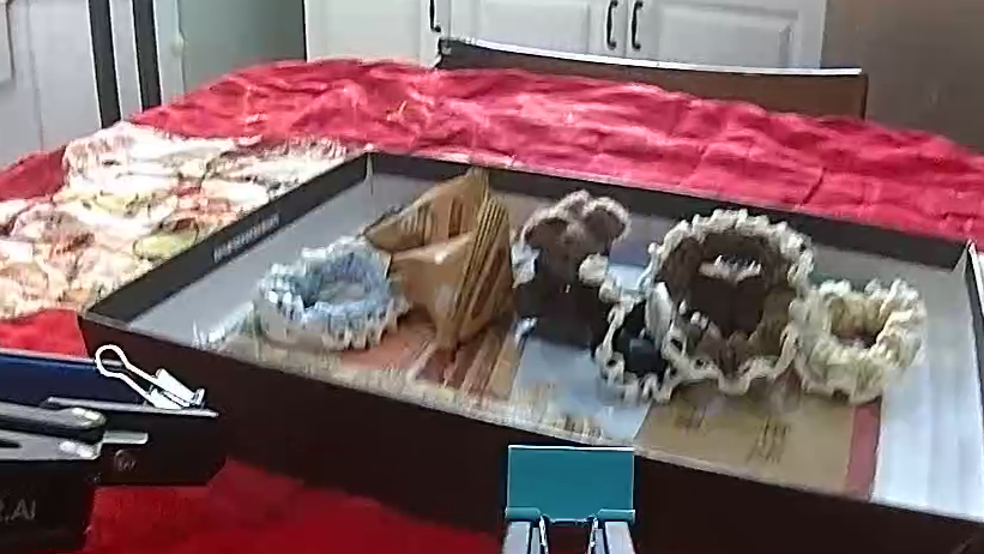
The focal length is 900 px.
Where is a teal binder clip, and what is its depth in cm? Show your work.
Position in the image: (569, 480)
Opposite edges: (504, 483), (633, 488)
Size in pixels = sqrt((633 - 504)^2 + (488 - 483)^2) = 129 px
True size: about 2.3 cm
Distance from the camera = focal length * true size / size in pixels = 900 * 2.3 / 129 = 16.0 cm
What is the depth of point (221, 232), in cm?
37.8
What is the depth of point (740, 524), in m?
0.233
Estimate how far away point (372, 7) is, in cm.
212.3
